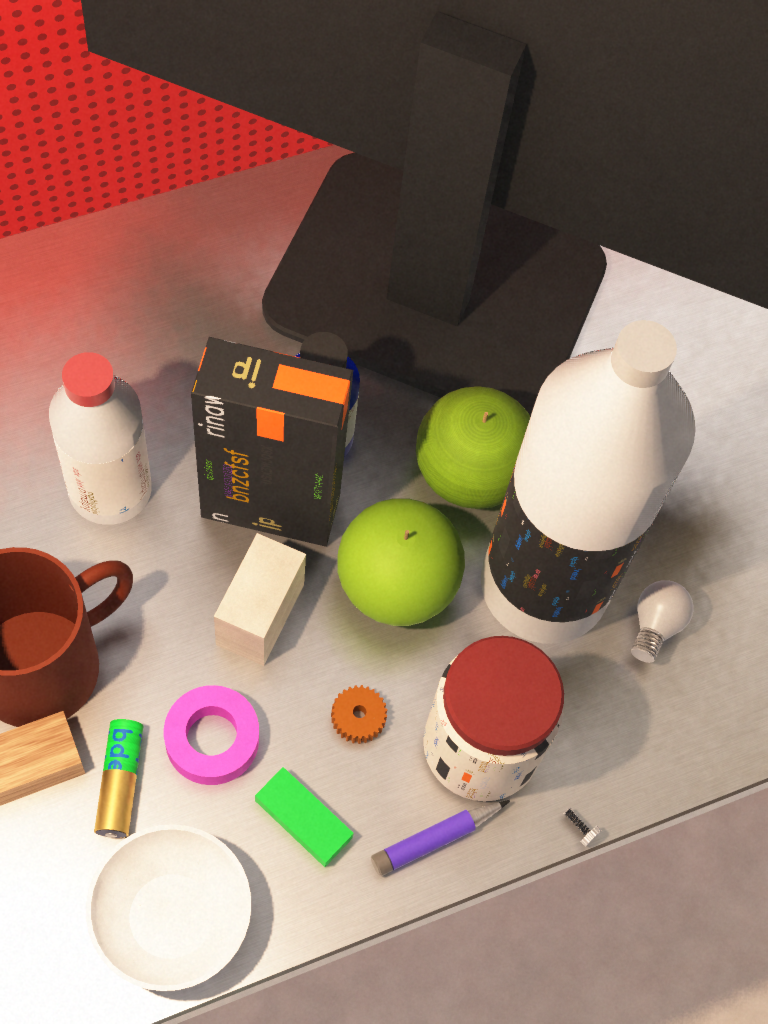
Looking through the camera, the bottle at (587, 485) is about 85cm away.
The range from the camera to the battery at (118, 778) is 98cm.
The distance separating the battery at (118, 778) and the bottle at (587, 485) is roughly 35cm.
